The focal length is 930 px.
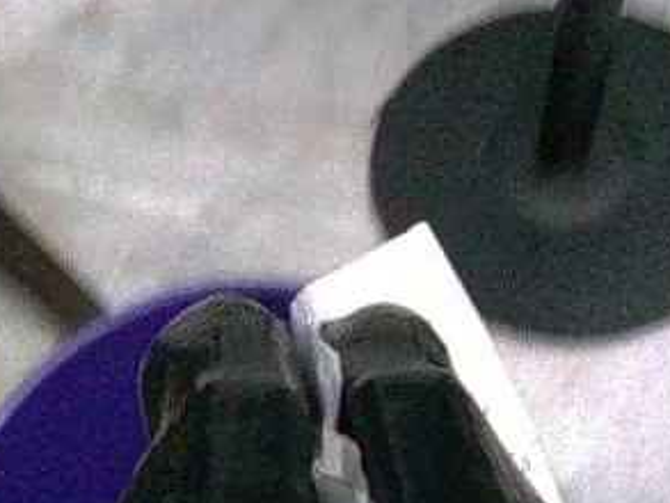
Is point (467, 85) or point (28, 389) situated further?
point (467, 85)

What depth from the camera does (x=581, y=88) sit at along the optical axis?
62.4 centimetres

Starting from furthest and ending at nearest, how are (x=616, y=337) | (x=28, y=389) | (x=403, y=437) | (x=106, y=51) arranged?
(x=106, y=51), (x=616, y=337), (x=28, y=389), (x=403, y=437)

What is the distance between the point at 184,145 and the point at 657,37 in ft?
1.259

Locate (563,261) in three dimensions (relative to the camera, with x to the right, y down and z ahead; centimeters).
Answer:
(16.3, 0.8, 69.3)

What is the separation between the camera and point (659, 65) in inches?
28.98

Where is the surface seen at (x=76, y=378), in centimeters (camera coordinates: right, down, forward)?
(-12.3, 6.0, 42.6)

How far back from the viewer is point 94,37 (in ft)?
2.770

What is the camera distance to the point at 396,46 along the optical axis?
0.798 m

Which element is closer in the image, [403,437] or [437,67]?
[403,437]

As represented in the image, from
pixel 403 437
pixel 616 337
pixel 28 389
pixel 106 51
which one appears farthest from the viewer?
pixel 106 51

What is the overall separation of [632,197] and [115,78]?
446mm

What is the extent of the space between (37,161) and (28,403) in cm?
44.2

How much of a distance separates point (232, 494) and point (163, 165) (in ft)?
2.453

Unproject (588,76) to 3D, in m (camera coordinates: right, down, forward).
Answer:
(0.159, -0.111, 0.617)

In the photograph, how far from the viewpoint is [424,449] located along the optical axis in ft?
0.225

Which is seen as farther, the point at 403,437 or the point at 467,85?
the point at 467,85

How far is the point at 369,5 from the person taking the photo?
0.817 meters

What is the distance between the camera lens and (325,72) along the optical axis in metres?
0.800

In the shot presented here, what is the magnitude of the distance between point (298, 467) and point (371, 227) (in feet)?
2.224

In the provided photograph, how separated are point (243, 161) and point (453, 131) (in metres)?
0.174

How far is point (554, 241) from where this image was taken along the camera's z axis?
0.698 metres

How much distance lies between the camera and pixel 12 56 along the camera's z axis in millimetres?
847
